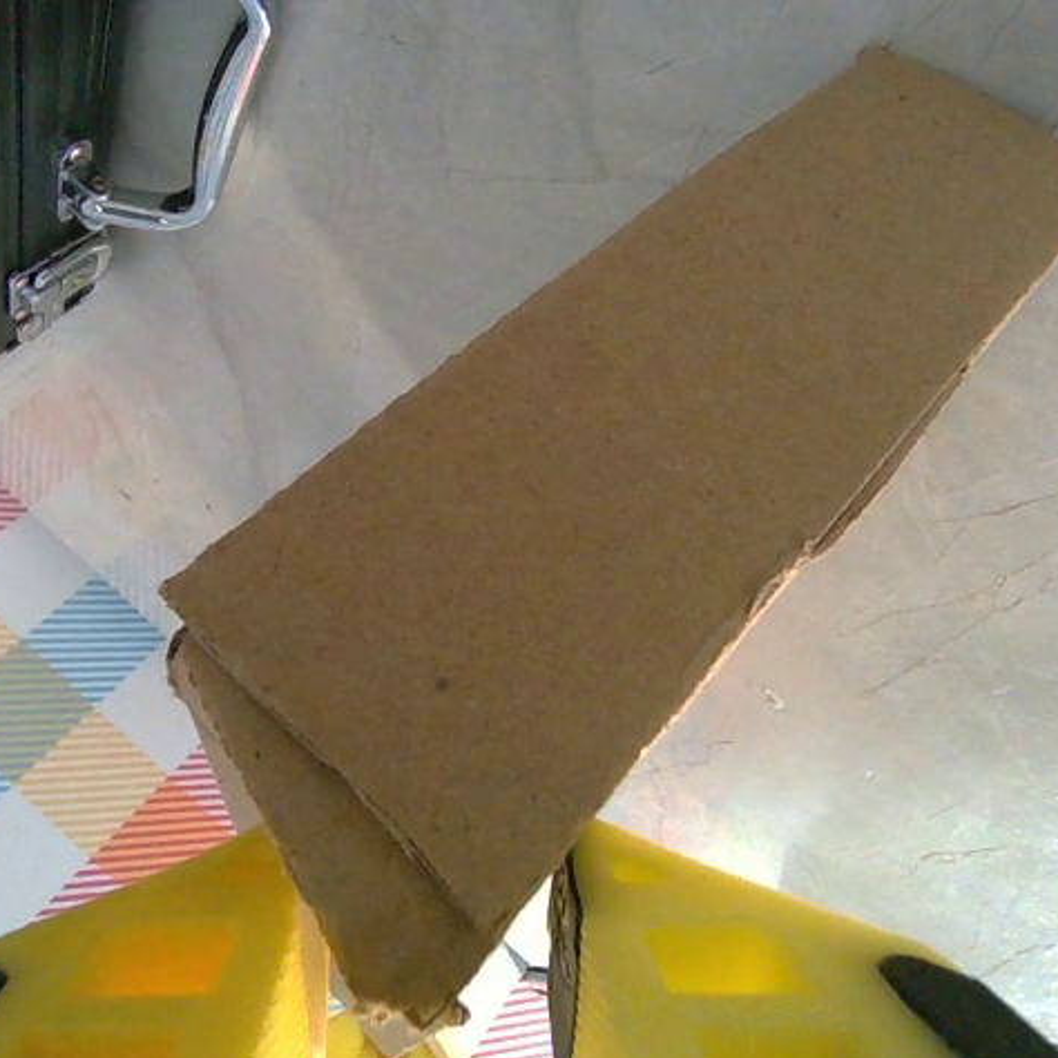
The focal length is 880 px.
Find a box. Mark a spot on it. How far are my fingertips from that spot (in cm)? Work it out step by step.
Where the fingertips would meet: at (439, 869), depth ≈ 9.3 cm
Box: at (614, 492), depth ≈ 9.3 cm
Ahead = object depth - fingertip depth = 9.3 - 9.3 = 0.0 cm
Right of the fingertips ≈ 1.9 cm
Down from the fingertips ≈ -4.0 cm
Distance = √(ahead² + right² + down²) = √(0.0² + 1.9² + (-4.0)²) = 4.4 cm
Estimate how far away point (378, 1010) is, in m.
0.072
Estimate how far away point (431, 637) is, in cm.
8.5
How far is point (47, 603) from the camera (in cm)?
77.4
